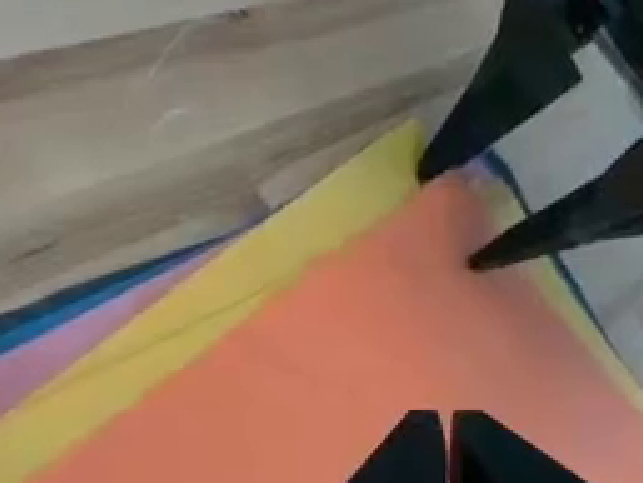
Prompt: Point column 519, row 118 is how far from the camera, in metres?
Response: 0.302m

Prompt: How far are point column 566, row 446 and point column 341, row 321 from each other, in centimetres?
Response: 10.2cm

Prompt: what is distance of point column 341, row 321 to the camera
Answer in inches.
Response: 10.3in

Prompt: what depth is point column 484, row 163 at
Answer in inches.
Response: 13.6in

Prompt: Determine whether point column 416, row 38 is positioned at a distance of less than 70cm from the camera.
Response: Yes

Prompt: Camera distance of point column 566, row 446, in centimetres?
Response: 29.1cm

